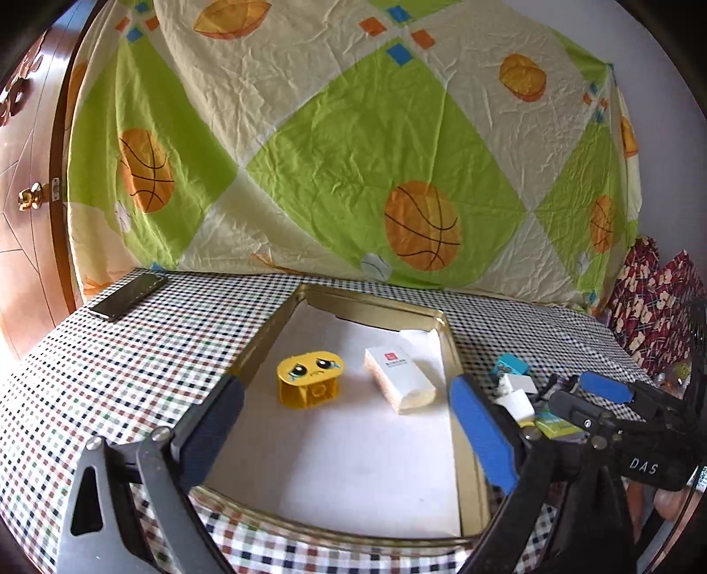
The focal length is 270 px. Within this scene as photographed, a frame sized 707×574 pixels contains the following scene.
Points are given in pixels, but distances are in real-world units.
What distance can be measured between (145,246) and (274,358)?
0.38 metres

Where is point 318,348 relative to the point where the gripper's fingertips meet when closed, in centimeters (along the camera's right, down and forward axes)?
(-3.1, 1.9, 17.6)

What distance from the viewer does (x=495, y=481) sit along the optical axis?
6.3 centimetres

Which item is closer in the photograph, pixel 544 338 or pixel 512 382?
pixel 512 382

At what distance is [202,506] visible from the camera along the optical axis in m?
0.12

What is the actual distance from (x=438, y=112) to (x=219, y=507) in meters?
0.55

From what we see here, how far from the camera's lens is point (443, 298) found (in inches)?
20.01

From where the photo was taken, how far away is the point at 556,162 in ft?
1.27

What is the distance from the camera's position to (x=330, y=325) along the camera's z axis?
1.149ft

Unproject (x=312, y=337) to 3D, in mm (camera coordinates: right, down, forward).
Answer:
(-39, 43, 320)

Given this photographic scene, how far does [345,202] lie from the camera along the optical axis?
416mm

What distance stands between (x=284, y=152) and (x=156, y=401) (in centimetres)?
37.9

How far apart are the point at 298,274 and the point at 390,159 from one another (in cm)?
26.5

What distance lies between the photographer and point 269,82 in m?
0.31

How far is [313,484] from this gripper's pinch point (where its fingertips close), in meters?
0.10

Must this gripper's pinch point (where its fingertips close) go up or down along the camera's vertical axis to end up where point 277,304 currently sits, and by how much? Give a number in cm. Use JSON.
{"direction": "up", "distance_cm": 3.1}

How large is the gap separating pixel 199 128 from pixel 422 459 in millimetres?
544

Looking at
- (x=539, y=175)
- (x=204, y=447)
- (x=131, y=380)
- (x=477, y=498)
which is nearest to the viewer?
(x=204, y=447)

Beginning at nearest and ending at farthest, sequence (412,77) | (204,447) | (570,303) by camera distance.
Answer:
(204,447) < (412,77) < (570,303)

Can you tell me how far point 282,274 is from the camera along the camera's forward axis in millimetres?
501

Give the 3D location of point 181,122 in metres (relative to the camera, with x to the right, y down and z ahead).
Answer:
(-0.280, -0.307, 0.321)

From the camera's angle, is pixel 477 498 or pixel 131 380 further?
pixel 131 380

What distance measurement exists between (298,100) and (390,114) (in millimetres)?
147

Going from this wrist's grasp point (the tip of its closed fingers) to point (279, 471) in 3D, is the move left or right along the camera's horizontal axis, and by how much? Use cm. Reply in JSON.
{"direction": "left", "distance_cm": 4.8}

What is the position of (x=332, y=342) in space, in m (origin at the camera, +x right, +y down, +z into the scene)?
(-0.015, 0.049, 0.319)

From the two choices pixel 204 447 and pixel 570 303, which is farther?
pixel 570 303

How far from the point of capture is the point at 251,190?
0.41 metres
